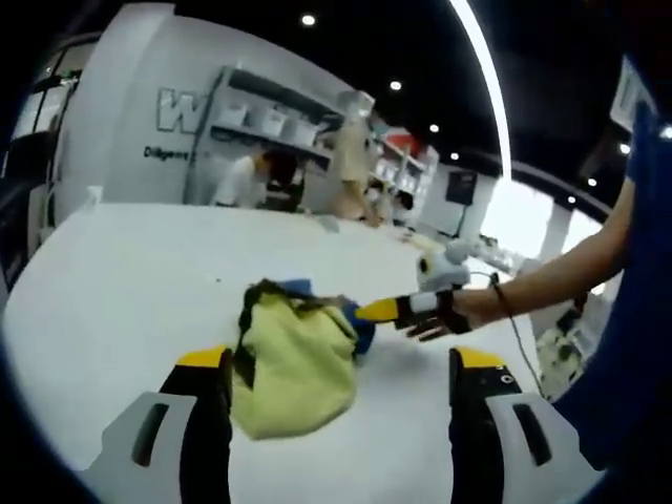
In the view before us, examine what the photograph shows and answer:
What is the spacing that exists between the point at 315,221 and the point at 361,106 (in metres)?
2.175

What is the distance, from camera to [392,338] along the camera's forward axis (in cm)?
35.6

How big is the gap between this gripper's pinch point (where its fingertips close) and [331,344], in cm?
11.3

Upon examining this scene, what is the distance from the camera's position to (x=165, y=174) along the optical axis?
1727mm

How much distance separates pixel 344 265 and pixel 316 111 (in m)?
2.557

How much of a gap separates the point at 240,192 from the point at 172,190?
53.30 inches

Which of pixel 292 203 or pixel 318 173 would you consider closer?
pixel 292 203

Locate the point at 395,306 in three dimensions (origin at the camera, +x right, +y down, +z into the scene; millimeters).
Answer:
(67, 67, 265)

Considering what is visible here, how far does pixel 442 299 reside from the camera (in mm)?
260

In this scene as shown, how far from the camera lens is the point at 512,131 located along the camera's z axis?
2.679 meters

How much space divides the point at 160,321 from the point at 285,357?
183 millimetres

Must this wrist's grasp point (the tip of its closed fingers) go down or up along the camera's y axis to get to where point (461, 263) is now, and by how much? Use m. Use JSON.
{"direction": "up", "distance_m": 0.035}

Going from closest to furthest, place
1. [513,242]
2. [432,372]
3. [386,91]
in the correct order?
[432,372]
[386,91]
[513,242]

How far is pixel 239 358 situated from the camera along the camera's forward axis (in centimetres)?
21.4

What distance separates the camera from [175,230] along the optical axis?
0.488m

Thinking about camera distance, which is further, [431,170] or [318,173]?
[431,170]

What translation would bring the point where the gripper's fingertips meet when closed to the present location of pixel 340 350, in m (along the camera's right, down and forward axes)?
(0.002, 0.057, 0.103)

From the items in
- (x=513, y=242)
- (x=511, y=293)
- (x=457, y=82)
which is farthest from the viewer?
(x=513, y=242)

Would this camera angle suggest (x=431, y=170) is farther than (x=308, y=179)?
Yes

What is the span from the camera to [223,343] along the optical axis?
0.233 meters

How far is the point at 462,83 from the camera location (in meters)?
2.140

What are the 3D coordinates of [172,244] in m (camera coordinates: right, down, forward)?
(-0.396, -0.019, 0.414)

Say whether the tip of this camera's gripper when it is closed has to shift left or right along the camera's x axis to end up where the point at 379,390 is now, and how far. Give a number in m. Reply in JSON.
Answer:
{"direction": "right", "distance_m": 0.051}

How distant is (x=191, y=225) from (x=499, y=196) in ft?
19.891

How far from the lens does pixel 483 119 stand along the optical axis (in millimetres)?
2835

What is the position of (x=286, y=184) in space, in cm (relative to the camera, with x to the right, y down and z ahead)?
(-37.3, -46.0, 143.2)

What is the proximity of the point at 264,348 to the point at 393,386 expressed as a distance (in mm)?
171
